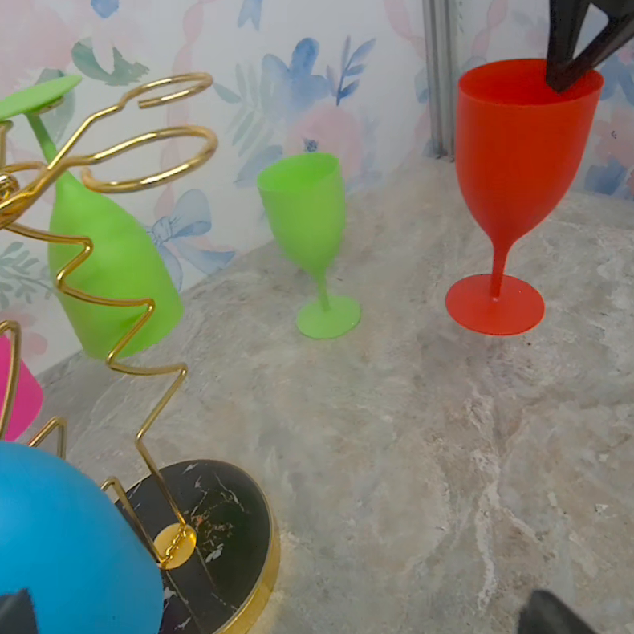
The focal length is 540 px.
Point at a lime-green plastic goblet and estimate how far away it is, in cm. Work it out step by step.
Pixel: (300, 233)
Opposite edges: (293, 157), (344, 333)
Apparent size = √((344 - 293)² + (333 - 157)²) = 183 px
Real size ≈ 18.5 cm
Distance from the camera = focal length × real size / apparent size = 540 × 18.5 / 183 = 54.6 cm
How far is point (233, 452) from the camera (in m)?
0.49
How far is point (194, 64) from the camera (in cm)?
67.6
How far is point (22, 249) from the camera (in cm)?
64.2
